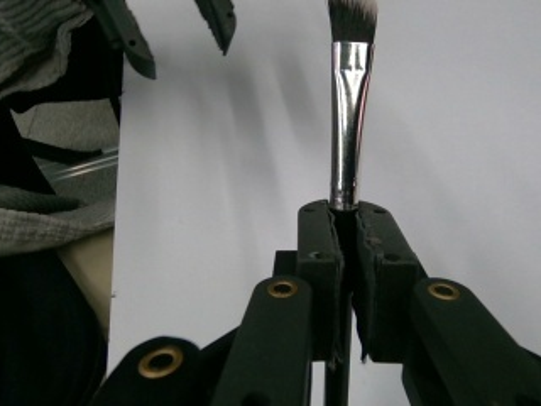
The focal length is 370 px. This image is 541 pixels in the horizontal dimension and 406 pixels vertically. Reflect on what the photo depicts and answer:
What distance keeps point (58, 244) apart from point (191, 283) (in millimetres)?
211

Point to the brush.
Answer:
(347, 119)

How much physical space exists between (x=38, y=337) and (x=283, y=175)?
0.253 m

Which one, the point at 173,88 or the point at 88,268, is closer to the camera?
the point at 173,88

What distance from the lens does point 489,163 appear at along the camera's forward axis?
0.219 meters

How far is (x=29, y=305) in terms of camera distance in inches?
13.28

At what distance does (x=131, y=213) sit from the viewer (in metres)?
0.267

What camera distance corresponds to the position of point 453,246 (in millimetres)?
195

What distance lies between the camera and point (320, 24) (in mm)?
355

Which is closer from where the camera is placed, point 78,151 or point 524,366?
point 524,366

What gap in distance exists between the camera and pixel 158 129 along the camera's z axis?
0.315 meters

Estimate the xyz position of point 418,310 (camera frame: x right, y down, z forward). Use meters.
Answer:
(0.026, 0.019, 0.063)

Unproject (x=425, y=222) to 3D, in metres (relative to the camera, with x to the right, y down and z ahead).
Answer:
(0.090, 0.011, 0.207)

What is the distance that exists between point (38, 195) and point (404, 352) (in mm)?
461

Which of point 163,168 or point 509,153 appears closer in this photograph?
point 509,153

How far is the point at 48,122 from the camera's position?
56.40 inches

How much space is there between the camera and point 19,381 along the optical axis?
0.997 feet

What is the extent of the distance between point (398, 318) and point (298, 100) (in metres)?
0.249
